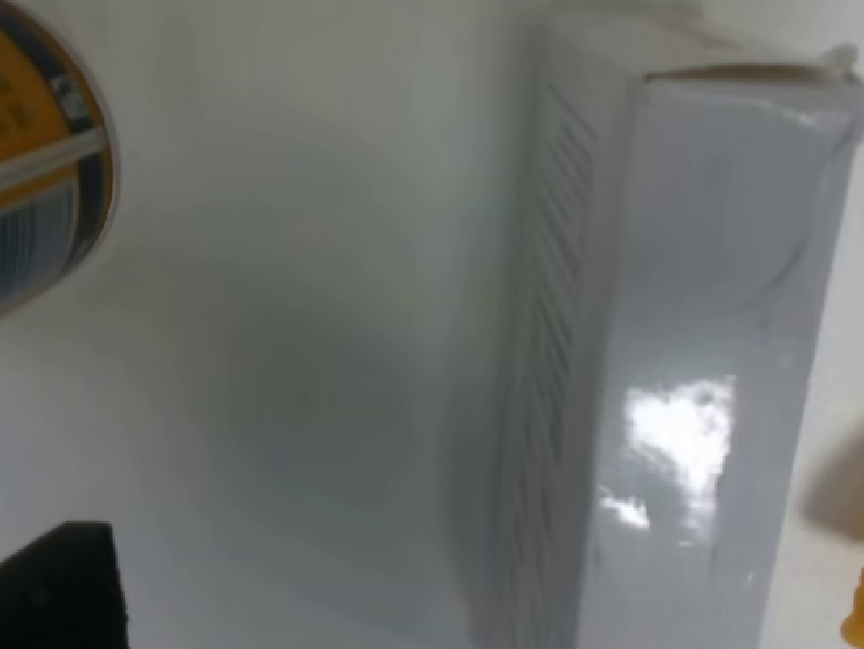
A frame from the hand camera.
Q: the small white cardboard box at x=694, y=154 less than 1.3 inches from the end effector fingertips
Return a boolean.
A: False
